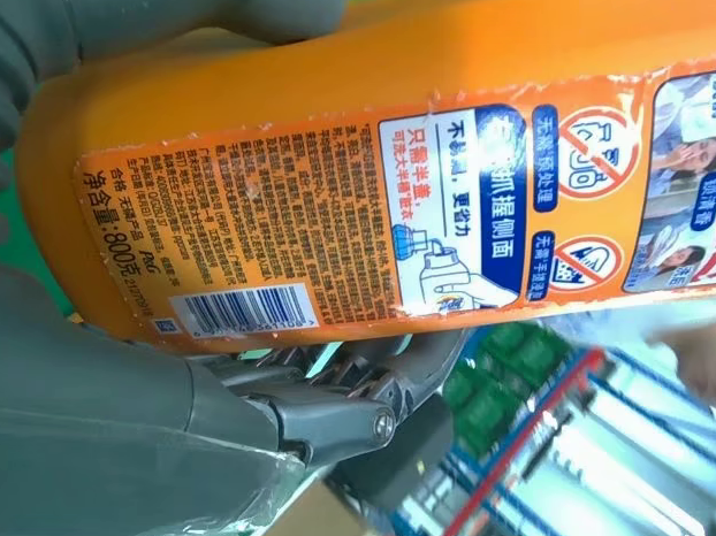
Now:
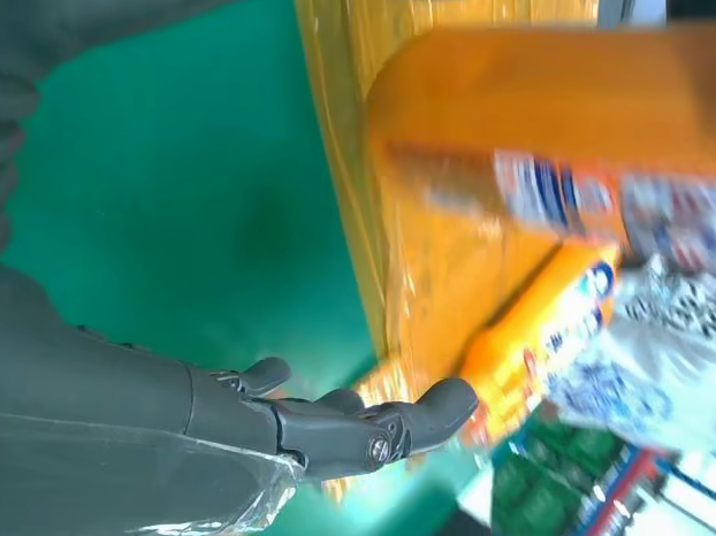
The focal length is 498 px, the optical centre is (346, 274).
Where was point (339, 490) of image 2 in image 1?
hidden
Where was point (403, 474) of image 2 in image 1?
hidden
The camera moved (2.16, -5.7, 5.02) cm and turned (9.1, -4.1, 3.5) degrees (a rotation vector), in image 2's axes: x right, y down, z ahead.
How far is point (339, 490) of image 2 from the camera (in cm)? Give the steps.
Match in image 1: hidden, so can't triangulate
Depth ≈ 48.1 cm
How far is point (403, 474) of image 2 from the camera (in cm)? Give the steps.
Match in image 1: hidden, so can't triangulate
Depth ≈ 60.2 cm
